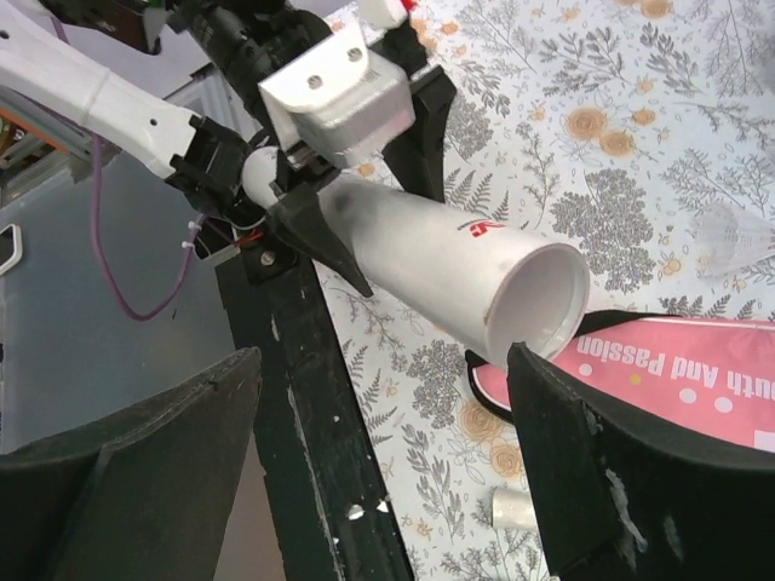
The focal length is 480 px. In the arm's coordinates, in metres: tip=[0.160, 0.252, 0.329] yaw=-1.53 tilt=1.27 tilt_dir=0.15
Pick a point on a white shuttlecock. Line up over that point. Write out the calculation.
White shuttlecock: pixel (735, 239)
Spot straight below the gripper: (503, 441)
Offset right in the picture ≈ 0.216 m
Offset up in the picture ≈ 0.166 m
Picture right, in the arm's axes = (cos(yaw), sin(yaw)) = (cos(-1.53), sin(-1.53)) = (0.041, -0.999)
Picture up, in the arm's axes = (-sin(yaw), cos(yaw)) = (0.999, 0.041)
Move = offset right × picture right + offset up × picture up = 0.216 × (0.041, -0.999) + 0.166 × (0.999, 0.041) = (0.175, -0.209) m
Target = tip + move = (0.160, 0.252) + (0.175, -0.209) = (0.335, 0.043) m
Length of the move = √(0.175² + (-0.209)²) = 0.273 m
Lined up before the move (within 0.02 m)? 0.273 ≥ 0.02, so no
